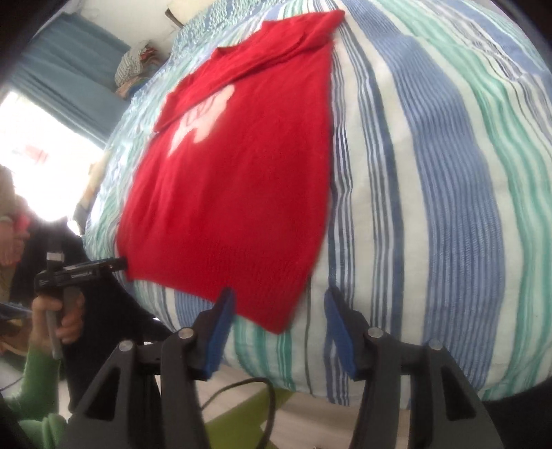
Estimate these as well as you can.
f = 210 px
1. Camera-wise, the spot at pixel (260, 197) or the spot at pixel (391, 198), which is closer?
the spot at pixel (391, 198)
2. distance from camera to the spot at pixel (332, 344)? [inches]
4.6 in
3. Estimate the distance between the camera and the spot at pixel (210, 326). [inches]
3.3 in
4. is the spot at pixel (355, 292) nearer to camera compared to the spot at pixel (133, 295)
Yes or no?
yes
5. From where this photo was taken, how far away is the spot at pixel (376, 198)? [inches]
4.6 in
